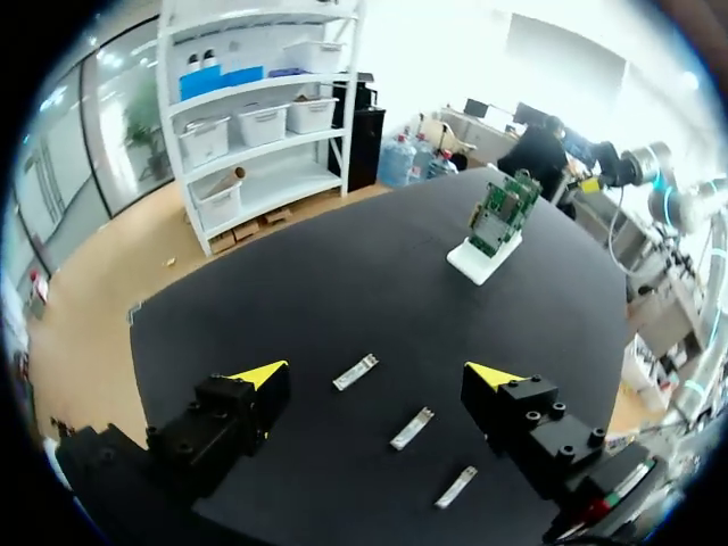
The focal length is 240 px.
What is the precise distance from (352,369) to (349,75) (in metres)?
1.633

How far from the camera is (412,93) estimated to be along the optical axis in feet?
6.447

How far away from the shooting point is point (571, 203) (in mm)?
1782

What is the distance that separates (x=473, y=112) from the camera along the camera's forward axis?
2.158m

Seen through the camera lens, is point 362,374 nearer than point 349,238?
Yes

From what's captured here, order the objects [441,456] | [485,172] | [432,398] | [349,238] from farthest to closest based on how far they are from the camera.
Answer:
[485,172] > [349,238] > [432,398] > [441,456]

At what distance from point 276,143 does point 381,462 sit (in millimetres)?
1483

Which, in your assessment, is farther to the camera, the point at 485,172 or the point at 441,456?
the point at 485,172

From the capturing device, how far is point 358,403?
236mm

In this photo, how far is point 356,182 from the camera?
1885 millimetres

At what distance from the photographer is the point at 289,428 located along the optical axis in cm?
20.5

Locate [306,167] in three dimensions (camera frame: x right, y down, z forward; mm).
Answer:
(-579, -930, 1807)

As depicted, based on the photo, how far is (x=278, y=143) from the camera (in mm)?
1155

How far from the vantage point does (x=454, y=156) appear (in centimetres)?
203.8

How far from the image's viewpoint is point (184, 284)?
29.5 cm

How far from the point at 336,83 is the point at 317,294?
1.776 meters

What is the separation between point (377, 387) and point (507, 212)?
30.2 cm

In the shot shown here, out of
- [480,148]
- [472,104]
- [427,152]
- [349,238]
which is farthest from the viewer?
[480,148]

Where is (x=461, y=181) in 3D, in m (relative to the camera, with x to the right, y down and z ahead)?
(0.259, -0.292, 0.649)

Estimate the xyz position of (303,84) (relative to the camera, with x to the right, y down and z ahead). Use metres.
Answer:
(-0.551, -1.478, 1.322)

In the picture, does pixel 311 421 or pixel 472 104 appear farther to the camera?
pixel 472 104

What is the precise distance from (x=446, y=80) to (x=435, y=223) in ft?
9.296

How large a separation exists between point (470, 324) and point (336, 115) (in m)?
1.692
